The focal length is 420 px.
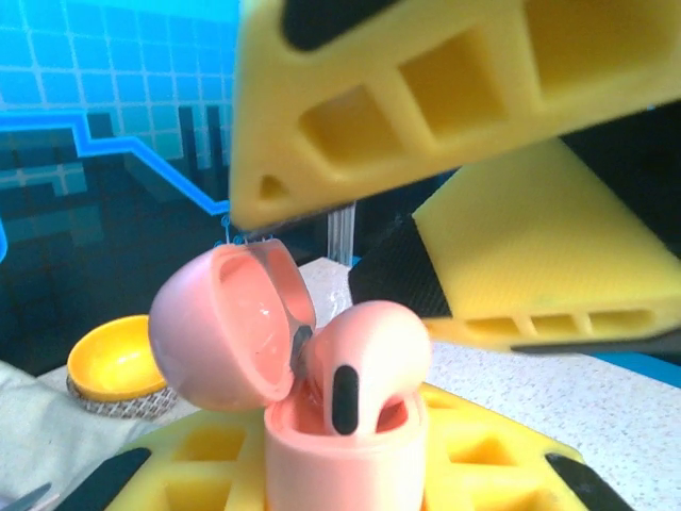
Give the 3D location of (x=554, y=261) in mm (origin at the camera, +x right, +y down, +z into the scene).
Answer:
(40, 1, 77)

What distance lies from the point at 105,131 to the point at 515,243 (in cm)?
52.6

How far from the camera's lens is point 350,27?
3.3 centimetres

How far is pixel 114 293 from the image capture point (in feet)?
1.77

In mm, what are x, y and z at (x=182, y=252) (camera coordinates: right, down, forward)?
(-231, -3, 604)

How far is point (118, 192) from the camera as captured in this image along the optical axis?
51.2 cm

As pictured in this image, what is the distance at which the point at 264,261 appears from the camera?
0.08m

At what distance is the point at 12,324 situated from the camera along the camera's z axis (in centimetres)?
45.7

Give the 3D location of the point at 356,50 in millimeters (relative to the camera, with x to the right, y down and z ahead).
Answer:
(1, -17, 34)

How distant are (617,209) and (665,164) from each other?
12 millimetres

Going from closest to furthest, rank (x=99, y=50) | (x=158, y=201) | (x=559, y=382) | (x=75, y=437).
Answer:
(x=75, y=437)
(x=99, y=50)
(x=559, y=382)
(x=158, y=201)

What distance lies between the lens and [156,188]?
0.55 metres

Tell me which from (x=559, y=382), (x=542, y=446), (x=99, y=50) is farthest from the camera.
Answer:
(x=559, y=382)

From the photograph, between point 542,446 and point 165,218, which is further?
point 165,218

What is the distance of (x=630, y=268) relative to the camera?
7.0cm

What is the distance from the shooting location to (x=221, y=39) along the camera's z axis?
22.27 inches

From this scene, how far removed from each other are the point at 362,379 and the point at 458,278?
44 millimetres

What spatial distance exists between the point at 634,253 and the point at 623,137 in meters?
0.03

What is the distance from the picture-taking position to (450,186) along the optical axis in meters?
0.10

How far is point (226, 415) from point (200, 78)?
0.58 metres

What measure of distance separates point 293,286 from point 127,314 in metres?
0.56

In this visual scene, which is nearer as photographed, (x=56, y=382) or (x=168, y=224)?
(x=56, y=382)
